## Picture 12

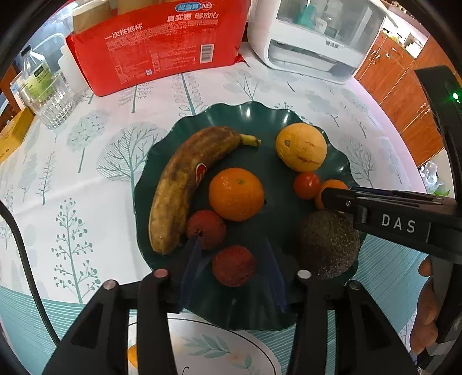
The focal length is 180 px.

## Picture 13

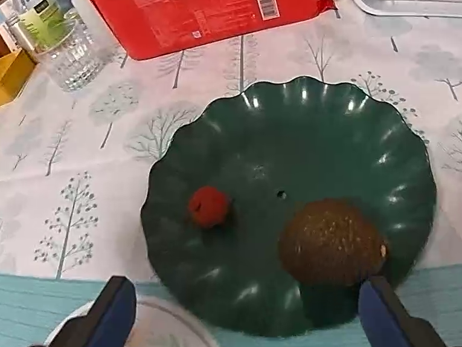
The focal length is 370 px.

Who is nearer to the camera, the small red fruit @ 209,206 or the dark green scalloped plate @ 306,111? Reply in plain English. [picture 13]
The small red fruit is in front.
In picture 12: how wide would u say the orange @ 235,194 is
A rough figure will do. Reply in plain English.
Looks like 2 inches.
